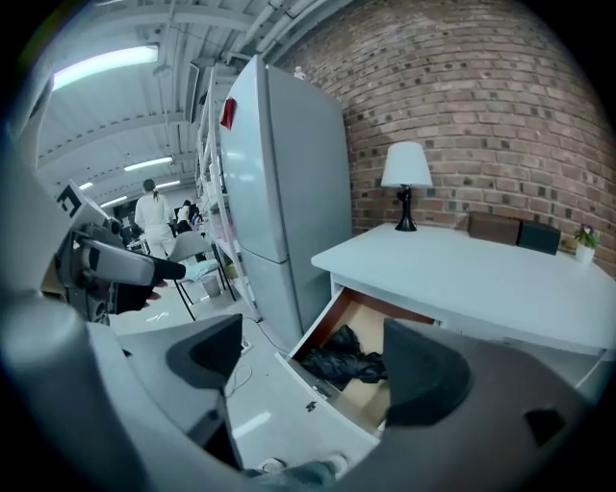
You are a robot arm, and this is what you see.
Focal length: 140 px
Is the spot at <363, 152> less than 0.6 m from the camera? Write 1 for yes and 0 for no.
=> 0
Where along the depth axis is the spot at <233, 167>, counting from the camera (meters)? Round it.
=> 0.61
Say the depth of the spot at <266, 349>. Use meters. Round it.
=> 0.85
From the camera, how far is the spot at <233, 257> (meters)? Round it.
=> 0.92
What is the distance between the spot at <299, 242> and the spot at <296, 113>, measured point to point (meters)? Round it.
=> 0.53
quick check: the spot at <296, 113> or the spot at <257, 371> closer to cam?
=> spot at <296, 113>
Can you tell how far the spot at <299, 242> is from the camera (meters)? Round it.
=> 0.59
